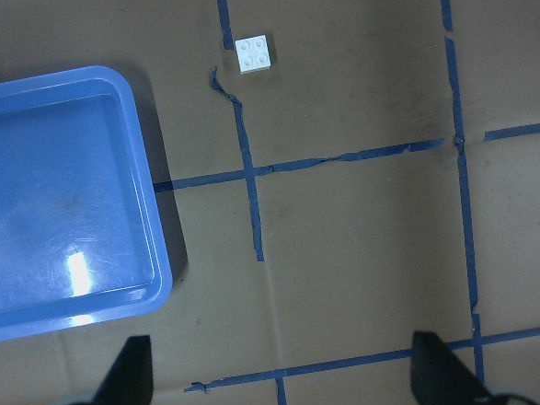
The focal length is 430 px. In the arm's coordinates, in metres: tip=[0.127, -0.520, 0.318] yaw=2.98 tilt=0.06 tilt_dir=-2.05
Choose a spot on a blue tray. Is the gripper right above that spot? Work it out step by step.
Blue tray: at (58, 248)
Where the gripper would land: (253, 226)
Error right in the image ≈ -0.219 m
Error up in the image ≈ -0.019 m
Image right, in the arm's axes = (cos(yaw), sin(yaw)) = (cos(2.98), sin(2.98)) = (-0.987, 0.161)
Image up, in the arm's axes = (-sin(yaw), cos(yaw)) = (-0.161, -0.987)
Move = error right × image right + error up × image up = -0.219 × (-0.987, 0.161) + (-0.019) × (-0.161, -0.987) = (0.219, -0.017) m
New position = tip + move = (0.127, -0.520) + (0.219, -0.017) = (0.346, -0.537) m
Distance to move = √(0.219² + (-0.017)²) = 0.220 m
Lined up (within 0.02 m)? 0.220 ≥ 0.02, so no
